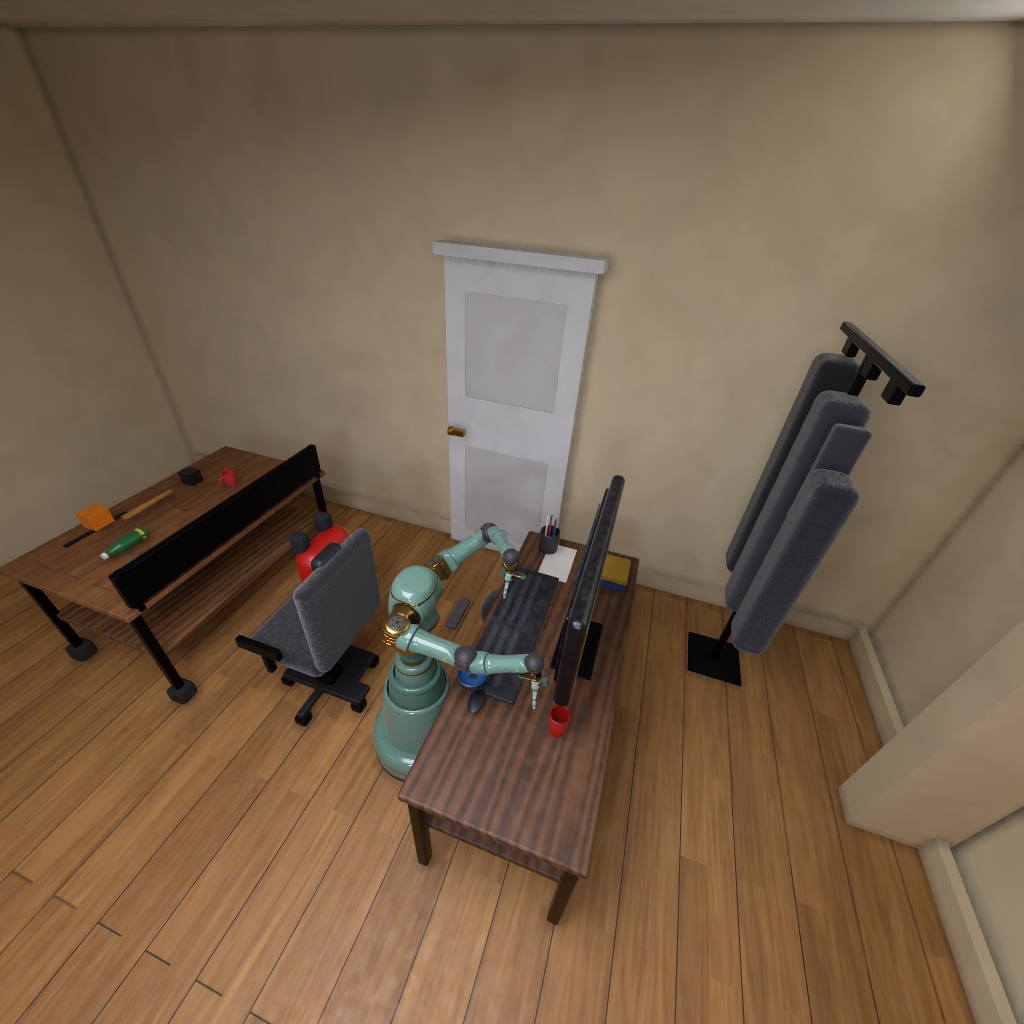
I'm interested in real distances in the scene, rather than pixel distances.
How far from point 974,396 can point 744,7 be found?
6.396 feet

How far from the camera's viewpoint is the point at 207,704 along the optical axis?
247.9cm

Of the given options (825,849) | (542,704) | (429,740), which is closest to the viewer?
(429,740)

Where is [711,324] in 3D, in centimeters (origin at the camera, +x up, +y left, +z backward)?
(97.8, -104.1, -236.3)

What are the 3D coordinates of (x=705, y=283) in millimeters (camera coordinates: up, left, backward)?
(1146, -971, -2273)

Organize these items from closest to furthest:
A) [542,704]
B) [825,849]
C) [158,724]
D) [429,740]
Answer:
1. [429,740]
2. [542,704]
3. [825,849]
4. [158,724]

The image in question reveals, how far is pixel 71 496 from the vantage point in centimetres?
348.0

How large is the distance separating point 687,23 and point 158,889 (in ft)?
13.436

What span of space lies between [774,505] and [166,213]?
4.142 m

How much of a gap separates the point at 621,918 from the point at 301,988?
1.234 meters

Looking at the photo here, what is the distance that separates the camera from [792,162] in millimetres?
1935

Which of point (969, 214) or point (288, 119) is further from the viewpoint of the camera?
point (288, 119)

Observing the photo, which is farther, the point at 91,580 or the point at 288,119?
the point at 288,119

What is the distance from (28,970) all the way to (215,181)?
3.878 m

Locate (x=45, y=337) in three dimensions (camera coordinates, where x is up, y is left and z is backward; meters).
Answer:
(1.198, 3.202, -3.111)

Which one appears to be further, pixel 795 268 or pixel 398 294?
pixel 398 294

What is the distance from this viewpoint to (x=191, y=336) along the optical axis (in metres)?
3.548

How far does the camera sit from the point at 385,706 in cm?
208.0

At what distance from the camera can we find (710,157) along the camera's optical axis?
6.592ft

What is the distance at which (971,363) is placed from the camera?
6.928 ft

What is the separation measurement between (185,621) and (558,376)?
2.496 meters

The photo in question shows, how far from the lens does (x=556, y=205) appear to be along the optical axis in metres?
2.294

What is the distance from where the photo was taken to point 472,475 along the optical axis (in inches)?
129.15
